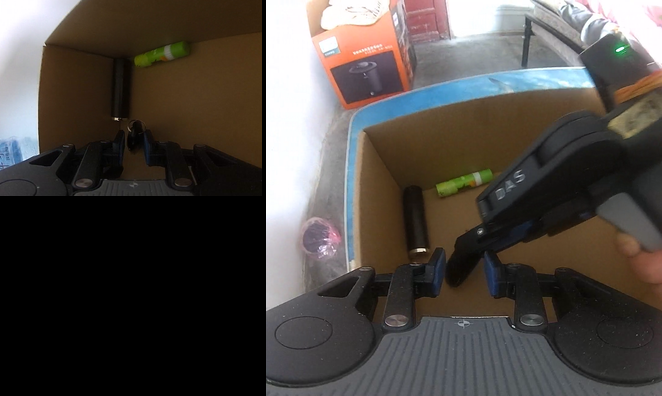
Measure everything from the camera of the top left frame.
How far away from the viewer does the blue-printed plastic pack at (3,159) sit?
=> 14.6 inches.
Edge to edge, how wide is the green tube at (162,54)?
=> 0.5 inches.
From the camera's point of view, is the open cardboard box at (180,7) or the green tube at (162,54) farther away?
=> The green tube.
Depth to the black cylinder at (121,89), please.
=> 8.1 inches.
